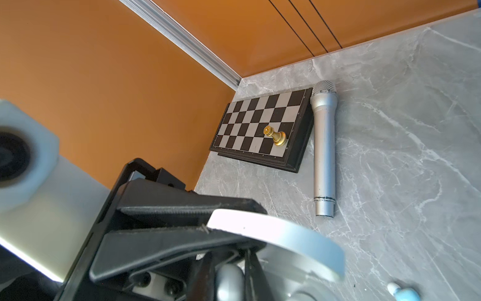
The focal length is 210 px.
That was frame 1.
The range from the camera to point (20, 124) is eight centimetres.
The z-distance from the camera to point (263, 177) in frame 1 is forty-seven centimetres.
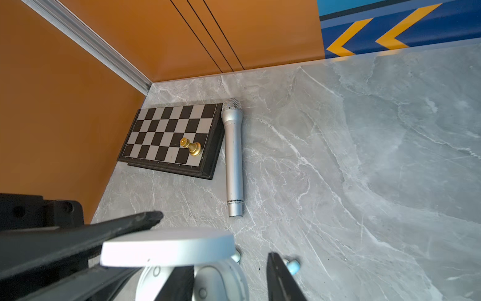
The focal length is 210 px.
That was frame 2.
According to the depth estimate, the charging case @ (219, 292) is nine centimetres from the camera.
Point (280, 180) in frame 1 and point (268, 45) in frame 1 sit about thirty-six centimetres from each other.
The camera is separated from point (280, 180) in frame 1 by forty-three centimetres.
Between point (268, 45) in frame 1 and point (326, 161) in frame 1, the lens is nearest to point (326, 161) in frame 1.
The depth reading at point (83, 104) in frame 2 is sixty centimetres.
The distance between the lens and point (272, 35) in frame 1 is fifty-three centimetres.
